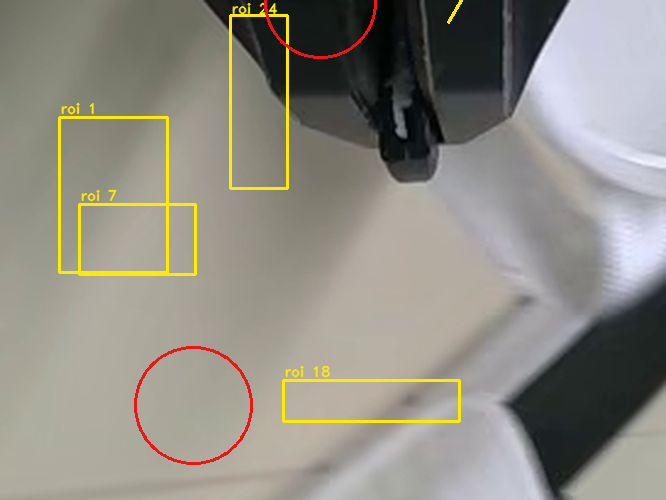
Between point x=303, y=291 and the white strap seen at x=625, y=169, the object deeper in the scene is point x=303, y=291.
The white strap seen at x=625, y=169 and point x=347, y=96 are two inches apart.
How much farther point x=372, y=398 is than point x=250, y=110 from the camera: three inches.
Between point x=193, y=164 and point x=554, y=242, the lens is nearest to point x=554, y=242.
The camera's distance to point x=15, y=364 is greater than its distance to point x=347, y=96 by five inches.
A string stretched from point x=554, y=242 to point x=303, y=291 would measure five inches.
